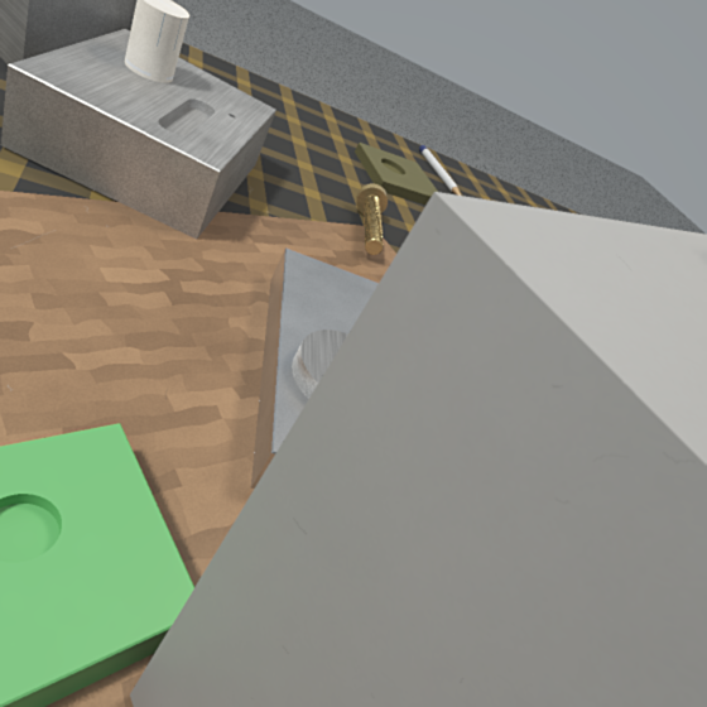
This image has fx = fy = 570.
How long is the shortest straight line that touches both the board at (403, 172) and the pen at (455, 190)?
3.7 cm
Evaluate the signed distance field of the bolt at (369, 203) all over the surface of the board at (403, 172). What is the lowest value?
5.3 cm
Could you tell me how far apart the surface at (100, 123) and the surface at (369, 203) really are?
18.7 cm
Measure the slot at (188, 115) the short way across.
1.6 cm
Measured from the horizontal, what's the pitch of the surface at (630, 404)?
90 deg
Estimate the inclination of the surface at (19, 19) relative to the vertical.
0 deg
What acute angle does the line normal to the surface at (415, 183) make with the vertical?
1 deg
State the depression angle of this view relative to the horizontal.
35 deg
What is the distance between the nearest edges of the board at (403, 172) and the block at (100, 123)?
11.7 cm
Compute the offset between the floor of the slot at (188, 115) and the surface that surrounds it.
0.6 cm
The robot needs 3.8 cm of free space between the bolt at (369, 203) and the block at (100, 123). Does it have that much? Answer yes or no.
yes
